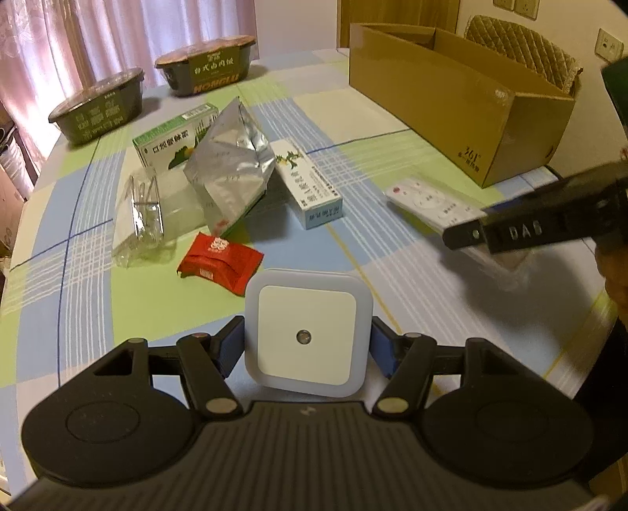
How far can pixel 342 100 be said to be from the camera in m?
0.453

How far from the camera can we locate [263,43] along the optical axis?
45.35 inches

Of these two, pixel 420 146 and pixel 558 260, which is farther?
pixel 420 146

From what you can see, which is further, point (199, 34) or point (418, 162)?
point (199, 34)

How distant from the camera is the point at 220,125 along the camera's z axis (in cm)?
27.9

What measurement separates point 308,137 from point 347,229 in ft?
0.565

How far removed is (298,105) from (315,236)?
0.926 feet

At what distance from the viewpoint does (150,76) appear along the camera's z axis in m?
1.155

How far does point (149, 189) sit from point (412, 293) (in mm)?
258

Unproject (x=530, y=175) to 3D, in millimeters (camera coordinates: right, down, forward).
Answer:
(329, -111, 331)

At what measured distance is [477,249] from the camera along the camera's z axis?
0.187 meters

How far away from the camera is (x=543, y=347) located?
183 millimetres

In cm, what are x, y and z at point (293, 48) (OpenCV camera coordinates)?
(-5.4, -76.7, 92.0)

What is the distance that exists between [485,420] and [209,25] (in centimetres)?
164.0

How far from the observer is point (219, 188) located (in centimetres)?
24.2

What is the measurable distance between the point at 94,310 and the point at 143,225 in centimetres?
9.6

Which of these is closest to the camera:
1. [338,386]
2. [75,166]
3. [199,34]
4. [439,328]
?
[338,386]

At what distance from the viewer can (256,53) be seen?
128.0cm

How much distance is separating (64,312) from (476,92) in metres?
0.493

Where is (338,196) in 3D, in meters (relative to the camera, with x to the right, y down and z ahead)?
(0.027, -0.049, 0.263)

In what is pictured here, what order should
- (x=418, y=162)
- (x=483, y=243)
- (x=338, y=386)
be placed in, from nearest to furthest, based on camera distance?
(x=338, y=386) < (x=483, y=243) < (x=418, y=162)

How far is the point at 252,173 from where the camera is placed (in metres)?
0.233

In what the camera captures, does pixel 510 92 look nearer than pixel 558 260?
Yes
